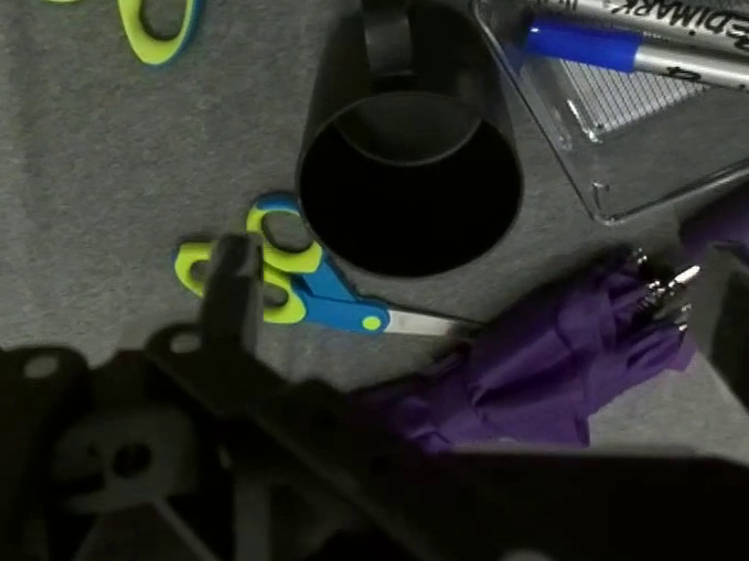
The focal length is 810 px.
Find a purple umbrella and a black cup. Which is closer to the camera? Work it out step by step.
Purple umbrella: at (567, 351), depth ~ 41.4 cm
Black cup: at (409, 166), depth ~ 36.2 cm
Depths: 36.2 < 41.4
Closer: black cup
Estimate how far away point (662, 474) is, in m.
0.093
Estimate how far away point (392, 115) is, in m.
0.351
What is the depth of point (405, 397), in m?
0.473
